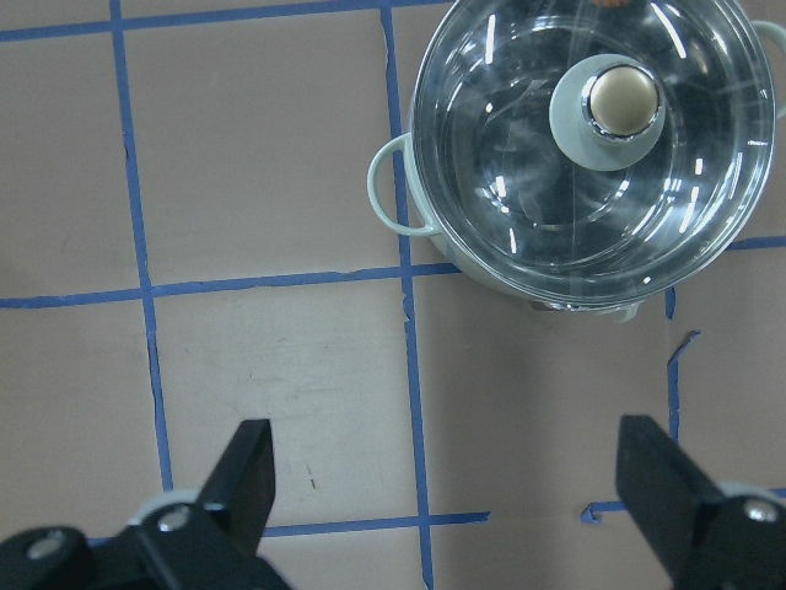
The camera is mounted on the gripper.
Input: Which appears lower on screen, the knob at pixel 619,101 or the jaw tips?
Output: The jaw tips are lower in the image.
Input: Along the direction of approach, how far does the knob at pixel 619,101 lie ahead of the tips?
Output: Measured along the approach axis, the fingertips are short of the knob at pixel 619,101 by 7.2 inches.
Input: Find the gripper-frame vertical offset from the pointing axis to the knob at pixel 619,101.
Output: The gripper's vertical error to the knob at pixel 619,101, expressed in its own frame, is 4.3 inches up.
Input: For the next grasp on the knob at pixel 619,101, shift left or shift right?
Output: In the photo, the knob at pixel 619,101 is found to the right of the gripper.
